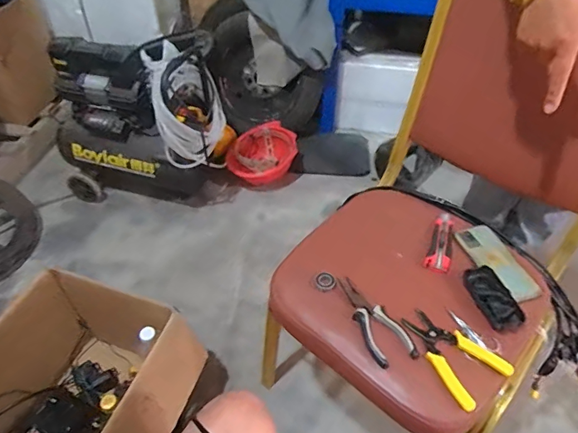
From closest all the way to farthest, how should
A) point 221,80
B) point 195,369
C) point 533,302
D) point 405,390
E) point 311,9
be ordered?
point 405,390 < point 533,302 < point 195,369 < point 311,9 < point 221,80

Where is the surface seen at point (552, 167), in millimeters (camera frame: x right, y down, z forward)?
(443, -83, 745)

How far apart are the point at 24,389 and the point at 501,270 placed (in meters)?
0.940

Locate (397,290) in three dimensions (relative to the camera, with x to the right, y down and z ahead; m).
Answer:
(0.175, 0.120, 0.714)

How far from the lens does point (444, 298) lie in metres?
0.711

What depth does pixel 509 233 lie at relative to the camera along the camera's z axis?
1.182 metres

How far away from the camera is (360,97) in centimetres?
158.8

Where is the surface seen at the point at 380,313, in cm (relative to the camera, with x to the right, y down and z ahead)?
(13.9, 14.7, 67.4)

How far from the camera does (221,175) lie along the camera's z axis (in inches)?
57.69

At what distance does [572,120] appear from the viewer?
0.693m

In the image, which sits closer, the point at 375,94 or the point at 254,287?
the point at 254,287

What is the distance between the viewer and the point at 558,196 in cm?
75.3

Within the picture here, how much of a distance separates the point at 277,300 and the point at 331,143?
1066 mm

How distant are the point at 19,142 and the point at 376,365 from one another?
1.477 meters

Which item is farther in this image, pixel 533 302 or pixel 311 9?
pixel 311 9

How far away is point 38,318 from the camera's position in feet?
2.783

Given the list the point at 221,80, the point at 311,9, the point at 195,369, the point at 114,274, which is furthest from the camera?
the point at 221,80

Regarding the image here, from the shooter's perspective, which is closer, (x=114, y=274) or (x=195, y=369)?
(x=195, y=369)

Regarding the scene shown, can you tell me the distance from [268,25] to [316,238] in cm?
95.5

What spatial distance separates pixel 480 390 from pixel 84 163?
1246 millimetres

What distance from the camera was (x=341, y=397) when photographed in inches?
40.13

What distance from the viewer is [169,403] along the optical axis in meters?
0.827

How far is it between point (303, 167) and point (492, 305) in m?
1.135
